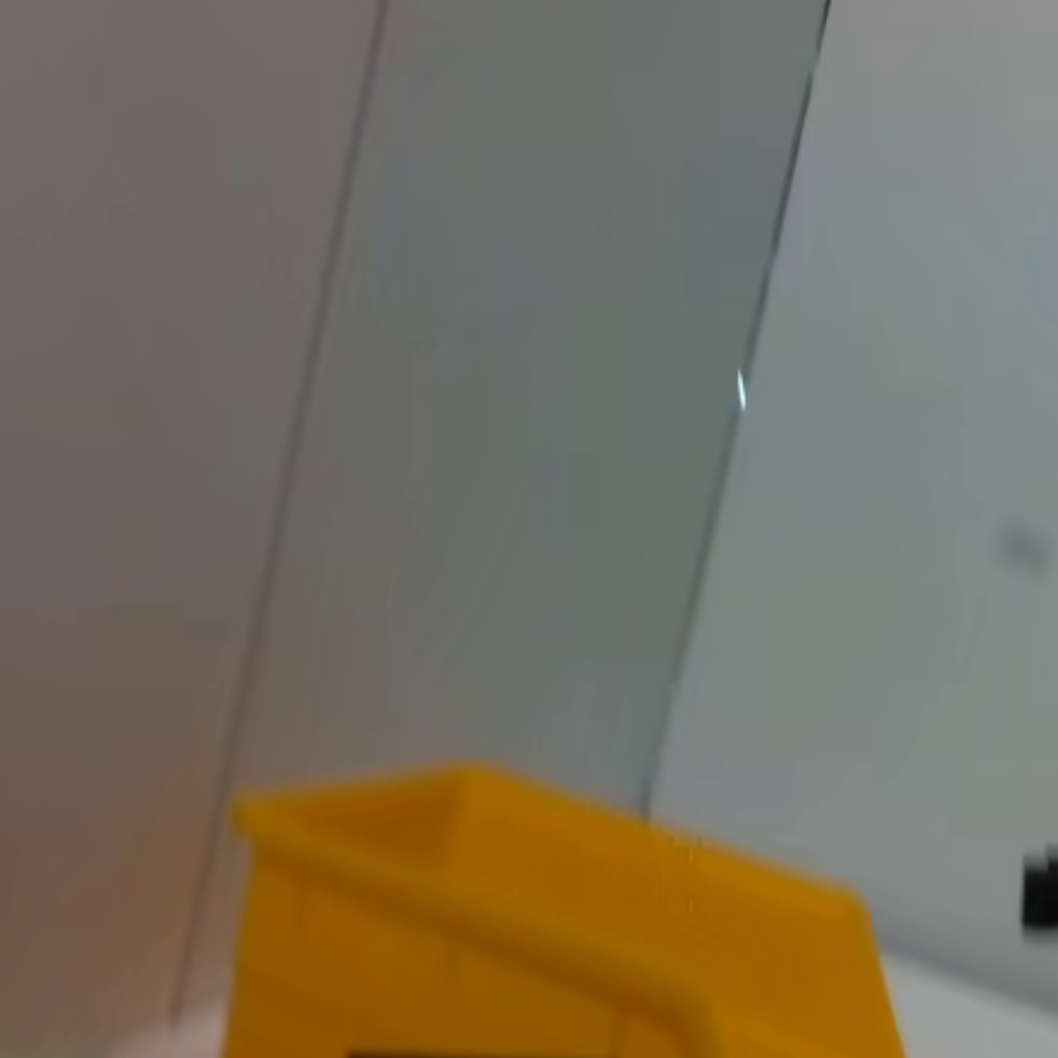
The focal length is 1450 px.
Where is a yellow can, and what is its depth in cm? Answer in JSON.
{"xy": [550, 951], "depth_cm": 44.0}
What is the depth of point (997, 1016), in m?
0.790
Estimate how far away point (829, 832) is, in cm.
93.9
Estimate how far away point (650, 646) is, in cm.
92.2
